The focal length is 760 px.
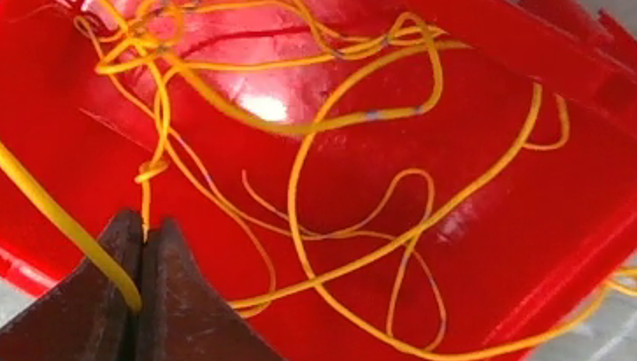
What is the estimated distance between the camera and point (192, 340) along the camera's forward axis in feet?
0.274

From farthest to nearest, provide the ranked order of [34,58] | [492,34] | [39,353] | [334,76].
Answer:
[334,76]
[34,58]
[492,34]
[39,353]

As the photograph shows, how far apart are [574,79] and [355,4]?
8.5 centimetres

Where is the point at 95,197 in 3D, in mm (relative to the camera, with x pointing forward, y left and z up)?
(224, 68, -5)

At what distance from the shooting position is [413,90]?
0.232 m

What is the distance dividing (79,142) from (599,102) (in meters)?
0.151

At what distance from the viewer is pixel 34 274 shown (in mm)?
181

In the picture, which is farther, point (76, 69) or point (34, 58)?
point (76, 69)

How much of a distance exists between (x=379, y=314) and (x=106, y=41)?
0.121m

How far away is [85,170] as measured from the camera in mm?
227

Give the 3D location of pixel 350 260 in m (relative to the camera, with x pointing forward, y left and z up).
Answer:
(0.253, -0.009, -0.026)

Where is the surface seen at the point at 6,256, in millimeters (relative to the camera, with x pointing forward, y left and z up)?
(179, 77, -19)

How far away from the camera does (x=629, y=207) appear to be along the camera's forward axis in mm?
200

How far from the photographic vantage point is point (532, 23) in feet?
0.481

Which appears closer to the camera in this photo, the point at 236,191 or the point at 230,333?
the point at 230,333

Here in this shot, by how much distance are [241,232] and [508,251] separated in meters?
0.081

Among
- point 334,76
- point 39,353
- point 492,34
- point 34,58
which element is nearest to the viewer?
point 39,353

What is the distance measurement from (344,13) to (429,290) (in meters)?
0.090

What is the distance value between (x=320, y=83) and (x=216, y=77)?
0.032 meters

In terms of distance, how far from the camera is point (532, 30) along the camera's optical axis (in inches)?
5.78

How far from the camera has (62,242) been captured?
0.190 m

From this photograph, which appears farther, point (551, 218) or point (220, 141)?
point (220, 141)

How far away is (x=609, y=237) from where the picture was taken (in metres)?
0.204
